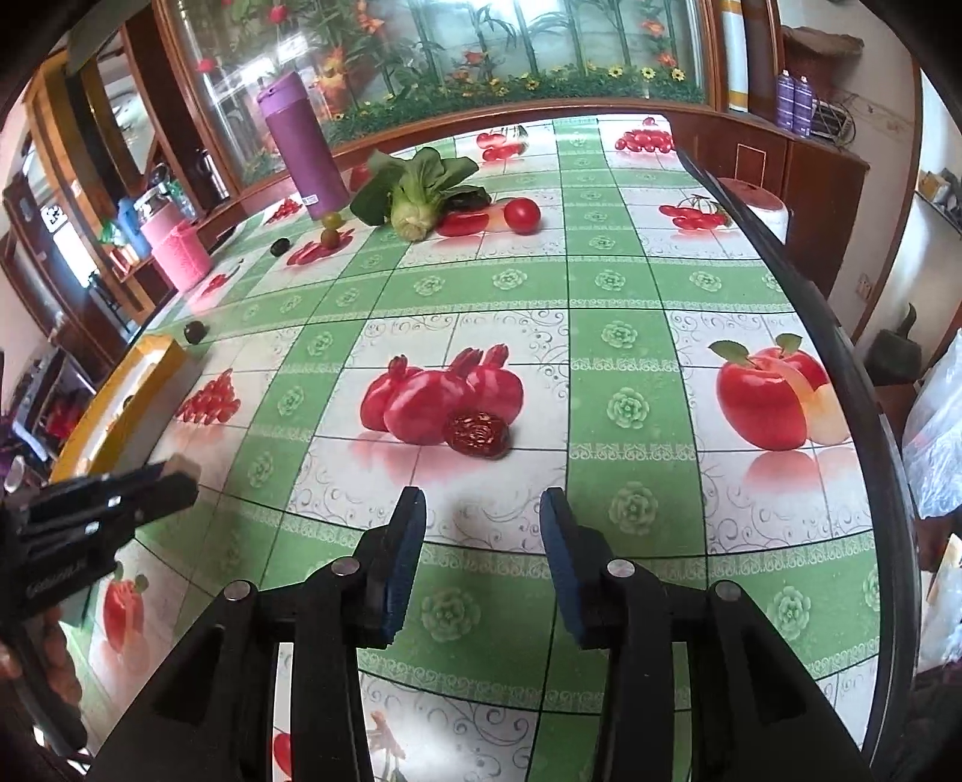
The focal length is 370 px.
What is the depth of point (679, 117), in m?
0.74
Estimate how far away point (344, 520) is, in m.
0.16
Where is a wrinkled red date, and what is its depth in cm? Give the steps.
Position in the image: (478, 435)
Edge pixels: (447, 428), (511, 441)
Span in pixels = sqrt((511 - 447)^2 + (441 - 428)^2) = 65 px
Physical span: about 3.0 cm
Depth = focal length * physical span / span in pixels = 370 * 3.0 / 65 = 17.1 cm
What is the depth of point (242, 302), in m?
0.33
